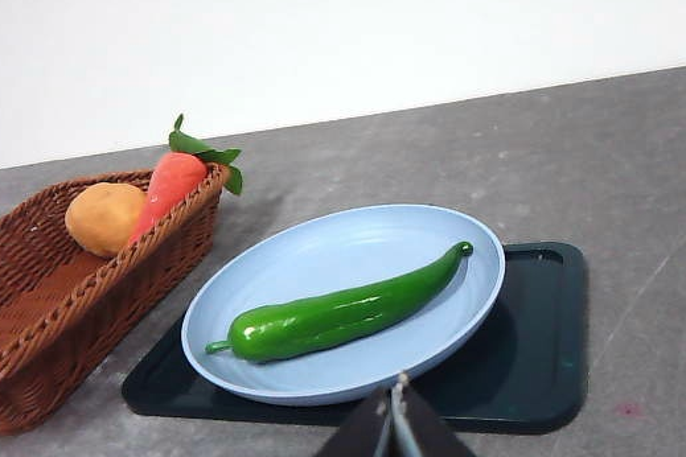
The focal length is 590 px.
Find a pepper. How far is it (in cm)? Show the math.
Position in the image: (341, 309)
Endpoints: (337, 291), (352, 340)
Size in the image = sqrt((352 - 337)**2 + (340 - 291)**2) = 51 px
Physical size ~ 3.0 cm
Distance from the camera = focal length * physical size / size in the image = 590 * 3.0 / 51 = 34.7 cm
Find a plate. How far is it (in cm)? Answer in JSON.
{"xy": [303, 268], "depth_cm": 42.9}
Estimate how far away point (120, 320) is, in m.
0.407
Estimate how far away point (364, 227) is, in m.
0.445
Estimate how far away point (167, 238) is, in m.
0.426
